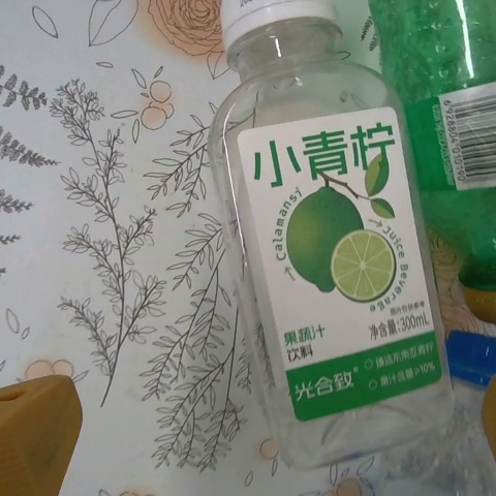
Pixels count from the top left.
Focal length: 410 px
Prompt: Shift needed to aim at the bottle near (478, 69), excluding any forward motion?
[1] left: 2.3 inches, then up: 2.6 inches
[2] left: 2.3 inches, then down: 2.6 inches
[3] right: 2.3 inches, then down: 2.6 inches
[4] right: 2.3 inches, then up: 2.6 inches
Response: [4]

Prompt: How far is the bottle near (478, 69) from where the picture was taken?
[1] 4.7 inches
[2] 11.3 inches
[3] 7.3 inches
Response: [1]

